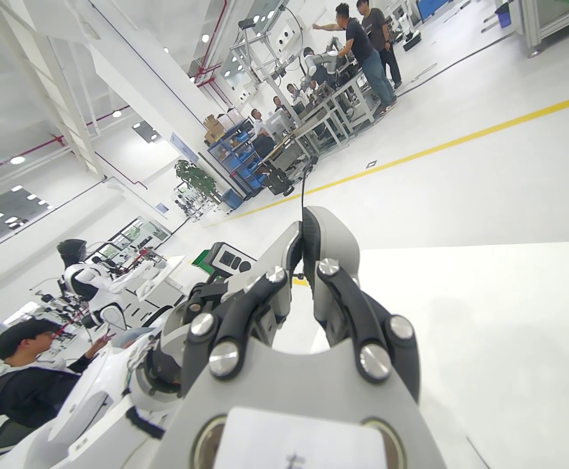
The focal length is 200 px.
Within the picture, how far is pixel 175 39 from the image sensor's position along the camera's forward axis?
17.051 ft

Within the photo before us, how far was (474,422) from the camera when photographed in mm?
232

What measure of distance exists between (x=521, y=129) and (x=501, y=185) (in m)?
0.564

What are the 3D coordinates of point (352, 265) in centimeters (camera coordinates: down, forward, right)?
(2.4, 10.2, 2.6)

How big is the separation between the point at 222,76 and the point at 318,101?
4.351 m

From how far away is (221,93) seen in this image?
635.6 cm

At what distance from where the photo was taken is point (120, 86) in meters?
4.156

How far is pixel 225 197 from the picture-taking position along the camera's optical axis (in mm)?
5109

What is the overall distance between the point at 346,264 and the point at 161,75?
6087 mm

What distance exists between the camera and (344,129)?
369.9cm

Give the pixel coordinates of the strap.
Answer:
(303, 195)

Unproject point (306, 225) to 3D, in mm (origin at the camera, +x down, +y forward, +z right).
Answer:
(4, 121, 3)

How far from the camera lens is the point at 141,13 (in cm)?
422.7

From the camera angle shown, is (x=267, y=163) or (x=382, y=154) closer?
(x=382, y=154)

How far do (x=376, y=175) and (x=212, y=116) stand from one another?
4136mm

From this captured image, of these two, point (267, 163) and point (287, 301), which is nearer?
point (287, 301)

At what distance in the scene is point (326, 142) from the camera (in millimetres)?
4296
